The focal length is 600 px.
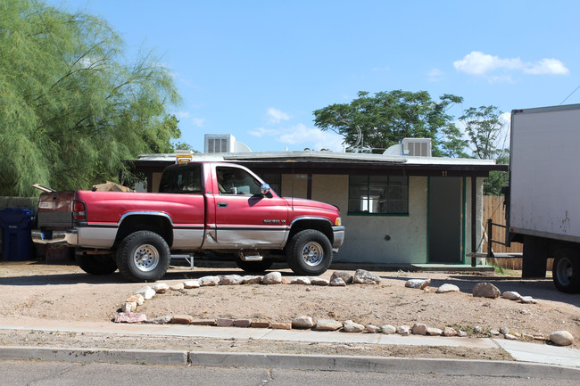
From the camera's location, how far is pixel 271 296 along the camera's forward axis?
8.91 meters

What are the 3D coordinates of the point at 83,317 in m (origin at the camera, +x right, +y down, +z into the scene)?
(-2.82, 1.70, 8.13)

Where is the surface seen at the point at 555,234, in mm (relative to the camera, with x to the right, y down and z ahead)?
(5205, 805, 11695)

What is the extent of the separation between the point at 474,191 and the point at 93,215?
10334 mm

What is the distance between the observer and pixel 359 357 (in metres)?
6.07

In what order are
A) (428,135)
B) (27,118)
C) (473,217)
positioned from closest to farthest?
(27,118) → (473,217) → (428,135)

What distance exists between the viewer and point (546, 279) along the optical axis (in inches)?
558

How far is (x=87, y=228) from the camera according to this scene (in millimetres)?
9711

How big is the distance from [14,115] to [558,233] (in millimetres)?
11704

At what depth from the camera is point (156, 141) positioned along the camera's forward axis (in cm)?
1744

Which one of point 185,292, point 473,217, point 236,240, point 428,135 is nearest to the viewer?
point 185,292

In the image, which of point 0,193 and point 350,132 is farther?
point 350,132

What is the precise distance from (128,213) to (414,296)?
4862 mm

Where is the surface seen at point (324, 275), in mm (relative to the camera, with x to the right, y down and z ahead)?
(705, 1685, 12242)

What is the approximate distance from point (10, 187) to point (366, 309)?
11.6 metres

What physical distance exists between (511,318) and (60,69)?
12.5 m

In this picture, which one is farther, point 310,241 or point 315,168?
point 315,168

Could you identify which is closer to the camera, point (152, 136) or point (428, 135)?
point (152, 136)

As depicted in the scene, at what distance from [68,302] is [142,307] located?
118 centimetres

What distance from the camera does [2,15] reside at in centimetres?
1398

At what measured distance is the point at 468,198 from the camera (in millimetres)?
16828

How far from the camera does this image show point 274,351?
6.35m

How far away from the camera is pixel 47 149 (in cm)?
1486
